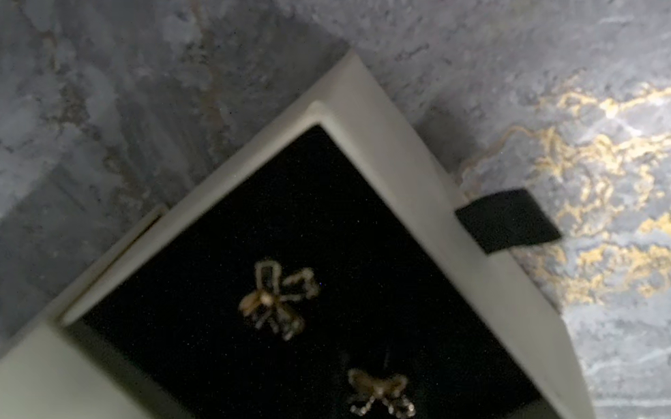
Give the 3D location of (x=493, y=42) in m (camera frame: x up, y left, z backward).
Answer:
(0.029, -0.029, -0.077)

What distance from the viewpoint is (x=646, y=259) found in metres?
0.091

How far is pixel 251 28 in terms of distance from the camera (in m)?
0.087

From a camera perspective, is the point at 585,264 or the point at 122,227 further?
the point at 122,227

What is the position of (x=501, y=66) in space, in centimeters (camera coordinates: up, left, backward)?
(2.5, -3.1, -7.9)

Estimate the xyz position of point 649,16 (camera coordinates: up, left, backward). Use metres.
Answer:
(0.030, -0.053, -0.068)

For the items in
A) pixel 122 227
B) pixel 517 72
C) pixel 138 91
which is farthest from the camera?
pixel 122 227

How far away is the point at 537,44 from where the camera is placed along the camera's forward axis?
0.075 meters

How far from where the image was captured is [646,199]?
84 mm

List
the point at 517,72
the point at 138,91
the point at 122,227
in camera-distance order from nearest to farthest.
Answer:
the point at 517,72 < the point at 138,91 < the point at 122,227

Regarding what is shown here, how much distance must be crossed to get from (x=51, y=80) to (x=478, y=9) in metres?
0.092

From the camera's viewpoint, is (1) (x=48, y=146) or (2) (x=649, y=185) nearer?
(2) (x=649, y=185)

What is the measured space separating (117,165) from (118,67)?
0.023 metres

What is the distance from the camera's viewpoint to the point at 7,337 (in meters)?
0.153

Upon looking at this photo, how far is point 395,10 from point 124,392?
3.13 inches

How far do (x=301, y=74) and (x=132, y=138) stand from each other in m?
0.043

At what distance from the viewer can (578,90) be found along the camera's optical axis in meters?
0.077

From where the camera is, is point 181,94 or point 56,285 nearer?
point 181,94

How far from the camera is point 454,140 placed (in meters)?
0.088

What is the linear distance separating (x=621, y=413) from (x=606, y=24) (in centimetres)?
8.9

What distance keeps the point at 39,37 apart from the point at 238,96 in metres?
0.045

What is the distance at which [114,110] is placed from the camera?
104mm

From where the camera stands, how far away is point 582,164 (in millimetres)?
84
